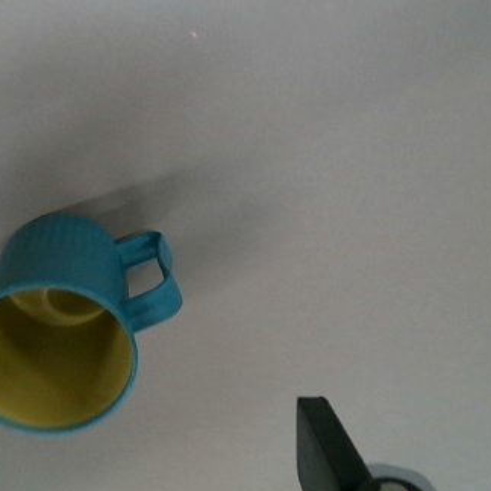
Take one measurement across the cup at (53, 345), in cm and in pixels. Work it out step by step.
Actual size ~ 10.8 cm
Opposite edges: (8, 425), (113, 241)
Apparent size = sqrt((113 - 8)**2 + (425 - 241)**2) = 212 px
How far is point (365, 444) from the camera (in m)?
0.415
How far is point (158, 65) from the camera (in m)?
0.315
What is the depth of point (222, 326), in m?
0.373
